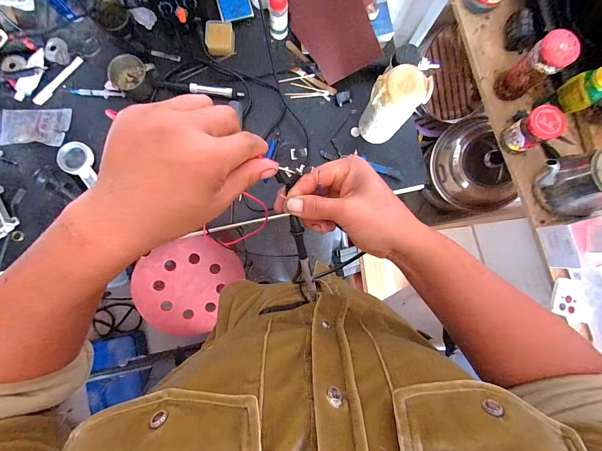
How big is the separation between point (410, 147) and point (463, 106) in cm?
80.8

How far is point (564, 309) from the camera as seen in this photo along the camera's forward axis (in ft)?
2.091

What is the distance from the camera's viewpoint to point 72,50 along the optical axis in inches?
25.15

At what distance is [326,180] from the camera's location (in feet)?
0.836

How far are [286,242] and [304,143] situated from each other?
348mm

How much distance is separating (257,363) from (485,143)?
3.876ft

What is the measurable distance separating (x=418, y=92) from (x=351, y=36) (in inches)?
9.68

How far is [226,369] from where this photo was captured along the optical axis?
0.203 m

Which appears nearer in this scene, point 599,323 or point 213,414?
point 213,414

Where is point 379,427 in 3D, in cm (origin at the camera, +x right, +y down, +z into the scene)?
(4.5, 11.8, 17.2)

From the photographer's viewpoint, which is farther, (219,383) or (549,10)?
(549,10)

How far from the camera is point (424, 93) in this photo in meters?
0.497

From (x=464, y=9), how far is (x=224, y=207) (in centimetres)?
83.8

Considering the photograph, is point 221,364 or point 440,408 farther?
point 221,364

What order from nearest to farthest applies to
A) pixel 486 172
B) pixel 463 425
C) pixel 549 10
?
pixel 463 425 → pixel 549 10 → pixel 486 172

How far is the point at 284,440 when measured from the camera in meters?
0.167

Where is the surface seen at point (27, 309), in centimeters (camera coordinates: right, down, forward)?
(-17.2, 5.3, 18.1)

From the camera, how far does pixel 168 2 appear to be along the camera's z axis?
0.579 meters

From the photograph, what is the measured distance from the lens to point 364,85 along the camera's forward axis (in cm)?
64.8

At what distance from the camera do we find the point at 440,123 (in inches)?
47.27

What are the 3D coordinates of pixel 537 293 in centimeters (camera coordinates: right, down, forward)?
(59.9, 17.2, 75.6)

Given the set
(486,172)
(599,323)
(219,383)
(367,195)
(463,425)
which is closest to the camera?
(463,425)

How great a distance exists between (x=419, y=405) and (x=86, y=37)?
0.897 meters
